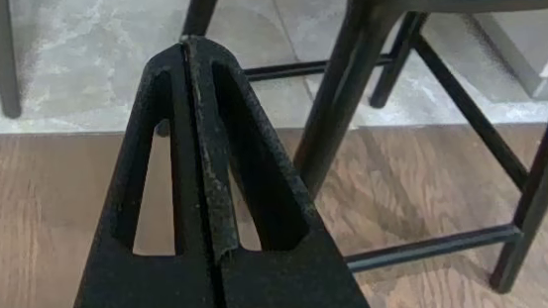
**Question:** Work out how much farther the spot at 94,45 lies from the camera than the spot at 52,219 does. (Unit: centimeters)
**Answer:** 24.6 cm

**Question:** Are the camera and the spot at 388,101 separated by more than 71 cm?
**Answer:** yes

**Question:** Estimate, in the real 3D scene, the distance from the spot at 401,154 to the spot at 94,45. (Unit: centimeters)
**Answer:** 55.8 cm

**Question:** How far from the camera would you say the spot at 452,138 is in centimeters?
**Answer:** 113.3 cm

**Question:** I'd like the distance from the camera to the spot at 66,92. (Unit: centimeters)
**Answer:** 102.6 cm

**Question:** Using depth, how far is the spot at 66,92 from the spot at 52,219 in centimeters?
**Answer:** 25.2 cm

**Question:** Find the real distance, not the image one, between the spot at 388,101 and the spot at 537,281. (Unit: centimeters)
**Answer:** 35.2 cm

